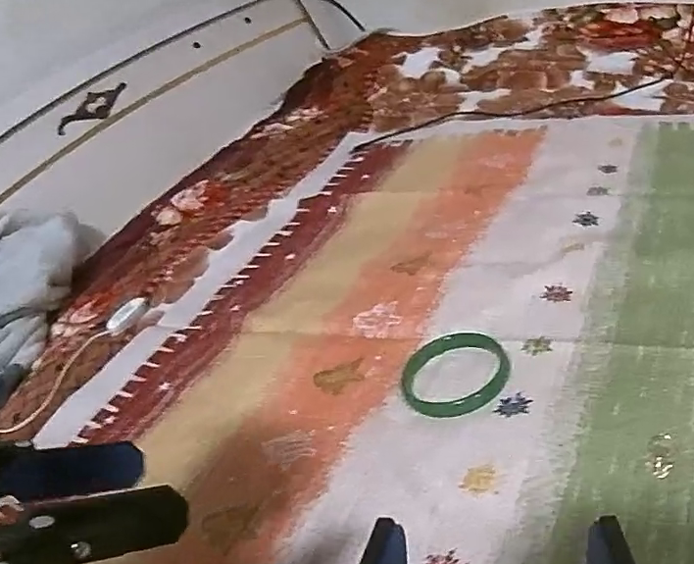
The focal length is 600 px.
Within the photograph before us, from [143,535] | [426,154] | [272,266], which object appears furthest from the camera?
[426,154]

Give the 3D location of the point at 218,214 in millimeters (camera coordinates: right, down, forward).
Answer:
(-175, -94, 800)

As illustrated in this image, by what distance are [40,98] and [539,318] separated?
88.6 cm

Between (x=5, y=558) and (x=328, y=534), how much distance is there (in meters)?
0.214

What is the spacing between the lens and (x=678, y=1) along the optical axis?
0.881 meters

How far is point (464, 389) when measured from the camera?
0.373 meters

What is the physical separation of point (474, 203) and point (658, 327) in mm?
264

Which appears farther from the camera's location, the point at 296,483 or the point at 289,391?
the point at 289,391

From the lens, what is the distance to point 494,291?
453 mm

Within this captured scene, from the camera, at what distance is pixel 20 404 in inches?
21.59

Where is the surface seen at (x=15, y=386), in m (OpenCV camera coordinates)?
(-0.369, 0.092, 0.581)

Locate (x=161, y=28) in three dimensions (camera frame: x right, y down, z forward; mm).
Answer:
(-376, -487, 1050)

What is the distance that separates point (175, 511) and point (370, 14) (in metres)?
1.303

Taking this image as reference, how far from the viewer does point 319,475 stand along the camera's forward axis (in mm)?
349

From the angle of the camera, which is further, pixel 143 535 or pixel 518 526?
pixel 518 526

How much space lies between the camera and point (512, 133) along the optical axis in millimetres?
724

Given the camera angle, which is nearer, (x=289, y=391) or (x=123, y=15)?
(x=289, y=391)

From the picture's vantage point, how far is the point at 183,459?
0.406 metres

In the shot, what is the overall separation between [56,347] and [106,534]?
54.0 centimetres

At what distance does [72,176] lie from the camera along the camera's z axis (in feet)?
2.972

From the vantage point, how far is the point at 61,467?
200 millimetres

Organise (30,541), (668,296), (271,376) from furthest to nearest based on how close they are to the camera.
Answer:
1. (271,376)
2. (668,296)
3. (30,541)

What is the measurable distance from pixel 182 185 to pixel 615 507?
847 millimetres
